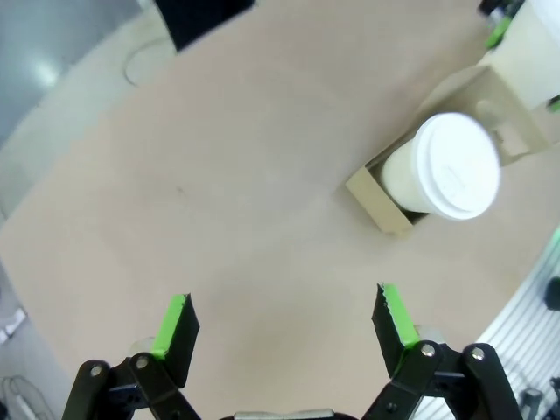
Point (32,251) is further than point (521,103) by how much? 200 millimeters
What's the as-the-crow-flies distance from point (238,153) to point (32,251)? 353 millimeters
Measure how far point (521,103) and point (247,31) are from each other. 393 millimeters
camera to point (32,63) distance pls 1400 millimeters
quick q: point (247,31) farther from cam than point (17,98)? no
Distance of point (17,98) relative to point (72,164)? 1760 millimeters
